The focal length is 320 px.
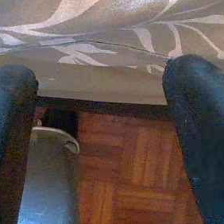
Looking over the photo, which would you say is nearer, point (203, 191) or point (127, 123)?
point (203, 191)

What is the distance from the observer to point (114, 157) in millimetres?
687

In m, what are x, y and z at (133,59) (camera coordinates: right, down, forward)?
(0.011, -0.028, 0.174)

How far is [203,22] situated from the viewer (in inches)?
5.55

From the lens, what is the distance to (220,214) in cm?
6.7

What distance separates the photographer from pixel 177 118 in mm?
90

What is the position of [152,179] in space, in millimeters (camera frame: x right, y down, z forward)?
(85, 144, 701)

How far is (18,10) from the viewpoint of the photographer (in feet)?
0.404

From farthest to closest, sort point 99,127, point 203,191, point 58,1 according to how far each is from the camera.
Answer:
point 99,127
point 58,1
point 203,191

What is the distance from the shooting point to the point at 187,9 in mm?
121

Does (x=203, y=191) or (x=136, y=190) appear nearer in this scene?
(x=203, y=191)

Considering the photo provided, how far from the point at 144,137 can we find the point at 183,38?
1.770ft

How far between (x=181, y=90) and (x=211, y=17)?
0.065m

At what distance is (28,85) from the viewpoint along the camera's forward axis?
89 mm

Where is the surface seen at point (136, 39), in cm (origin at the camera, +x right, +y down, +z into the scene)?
(1.2, -3.6, 15.8)

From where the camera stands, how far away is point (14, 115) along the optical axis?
0.069 metres

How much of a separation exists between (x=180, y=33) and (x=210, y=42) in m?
0.014

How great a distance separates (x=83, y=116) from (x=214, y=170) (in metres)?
0.607

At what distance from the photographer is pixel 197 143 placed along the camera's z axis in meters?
0.076

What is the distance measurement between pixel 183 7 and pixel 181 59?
0.097 ft

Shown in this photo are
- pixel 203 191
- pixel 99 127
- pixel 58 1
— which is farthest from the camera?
pixel 99 127

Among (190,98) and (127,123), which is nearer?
(190,98)

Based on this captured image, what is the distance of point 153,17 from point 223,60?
0.227ft
